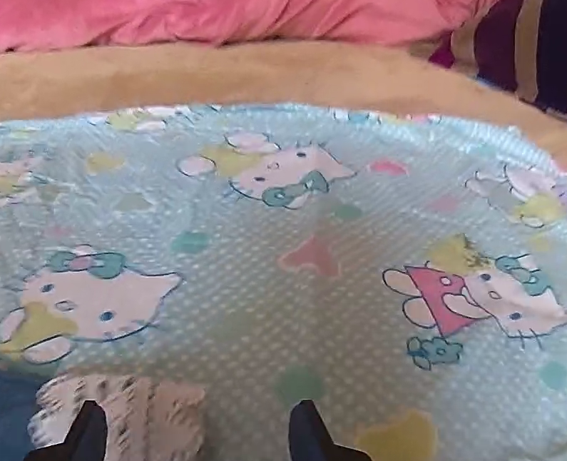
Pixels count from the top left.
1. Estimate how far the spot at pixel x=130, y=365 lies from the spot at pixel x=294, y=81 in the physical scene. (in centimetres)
41.8
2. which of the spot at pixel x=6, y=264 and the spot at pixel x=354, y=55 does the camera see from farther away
spot at pixel x=354, y=55
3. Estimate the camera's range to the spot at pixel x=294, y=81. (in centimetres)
51.3
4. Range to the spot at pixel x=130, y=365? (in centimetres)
18.4
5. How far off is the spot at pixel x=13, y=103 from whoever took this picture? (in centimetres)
48.3
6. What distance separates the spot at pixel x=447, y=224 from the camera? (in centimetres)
28.1
